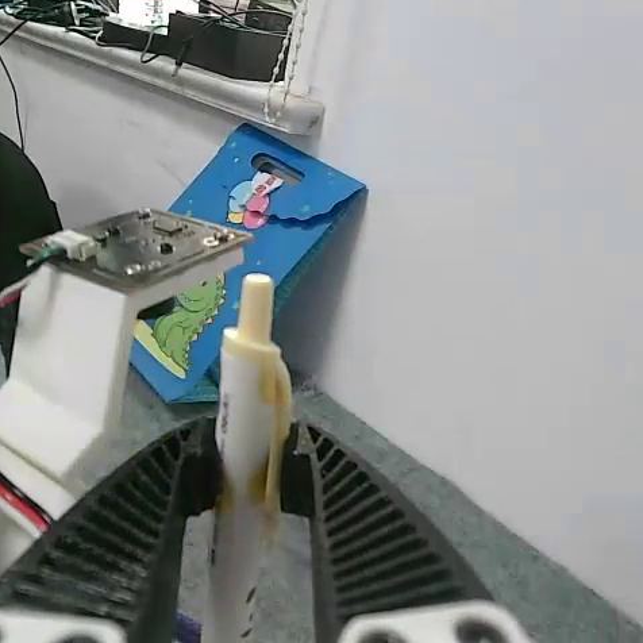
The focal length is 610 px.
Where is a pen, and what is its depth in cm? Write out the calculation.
Location: (242, 442)
Edges: (221, 457), (282, 461)
Size in pixels = √((282 - 221)² + (461 - 457)²) = 61 px
Physical size ≈ 1.2 cm
Distance = focal length × physical size / size in pixels = 610 × 1.2 / 61 = 12.0 cm
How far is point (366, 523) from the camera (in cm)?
9.5
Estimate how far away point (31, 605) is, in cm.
7.6
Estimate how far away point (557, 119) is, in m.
0.434
